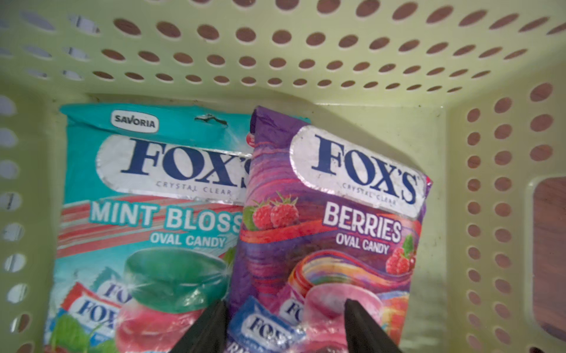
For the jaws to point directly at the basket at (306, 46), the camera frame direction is up.
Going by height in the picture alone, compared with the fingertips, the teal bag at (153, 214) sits higher.
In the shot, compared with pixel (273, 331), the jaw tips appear higher.
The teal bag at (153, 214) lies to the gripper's left.
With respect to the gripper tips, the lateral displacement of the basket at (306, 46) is 1 centimeter right.
